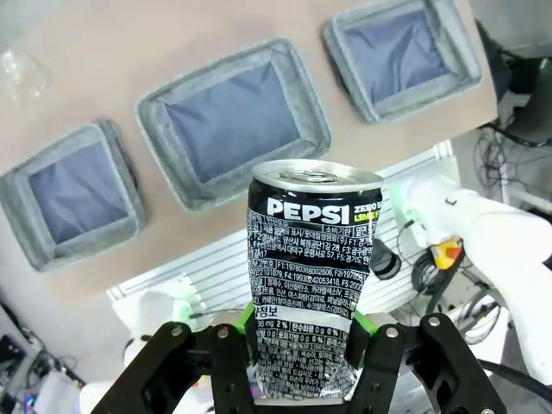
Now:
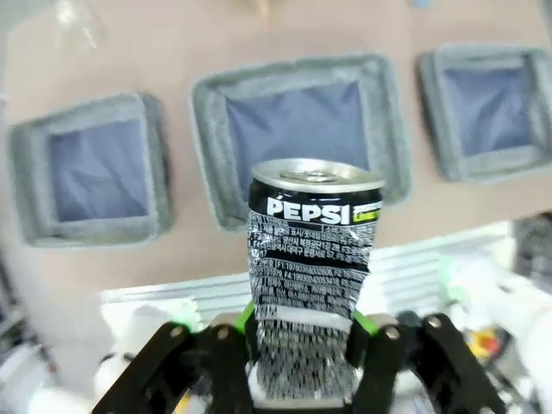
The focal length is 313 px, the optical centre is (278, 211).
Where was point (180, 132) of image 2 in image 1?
[136, 142]
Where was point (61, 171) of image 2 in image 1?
[47, 201]
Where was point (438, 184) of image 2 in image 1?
[360, 128]
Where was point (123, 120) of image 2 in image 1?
[87, 145]
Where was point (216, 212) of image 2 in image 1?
[180, 198]
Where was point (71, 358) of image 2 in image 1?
[94, 369]
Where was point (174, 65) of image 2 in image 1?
[116, 88]
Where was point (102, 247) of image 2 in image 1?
[100, 252]
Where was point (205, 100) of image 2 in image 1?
[149, 111]
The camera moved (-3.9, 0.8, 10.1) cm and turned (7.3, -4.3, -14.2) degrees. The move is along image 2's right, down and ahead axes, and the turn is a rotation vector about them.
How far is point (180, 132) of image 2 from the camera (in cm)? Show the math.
Same point in image 1: (136, 142)
Lens distortion: too large to triangulate
Estimated depth ≈ 46.8 cm
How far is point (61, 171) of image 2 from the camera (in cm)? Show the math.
Same point in image 1: (47, 201)
Lens distortion: too large to triangulate
Estimated depth ≈ 46.8 cm
